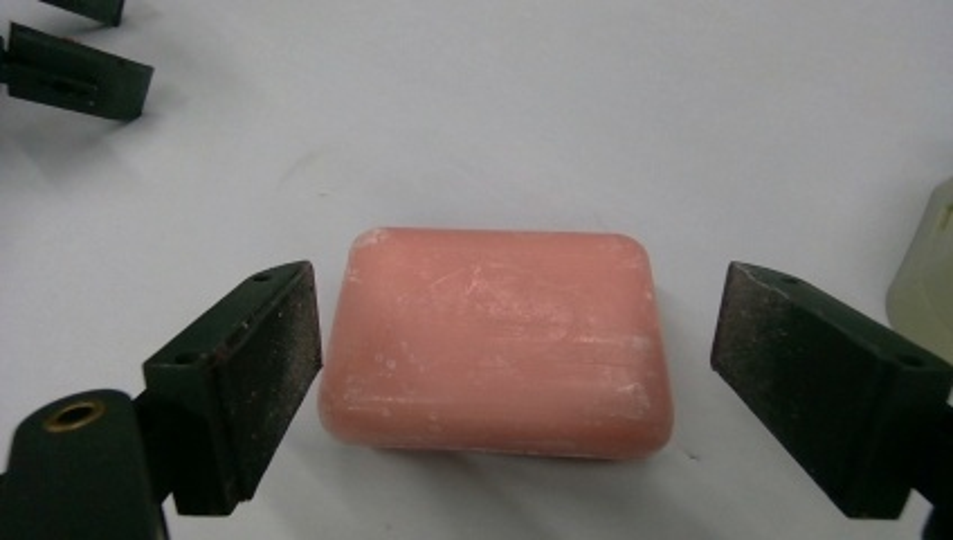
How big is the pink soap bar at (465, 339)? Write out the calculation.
Actual size ≈ 7.3 cm
Opposite edges: (333, 334), (661, 348)
Apparent size = √((661 − 333)² + (348 − 334)²) = 328 px
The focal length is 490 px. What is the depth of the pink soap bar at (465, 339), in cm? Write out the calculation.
Depth = focal length × actual size / apparent size = 490 × 7.3 / 328 = 10.9 cm
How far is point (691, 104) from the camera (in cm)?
18.9
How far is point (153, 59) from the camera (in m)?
0.219
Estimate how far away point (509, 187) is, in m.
0.170
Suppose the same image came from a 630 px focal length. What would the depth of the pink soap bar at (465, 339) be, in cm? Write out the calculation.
Depth = focal length × actual size / apparent size = 630 × 7.3 / 328 = 14.0 cm
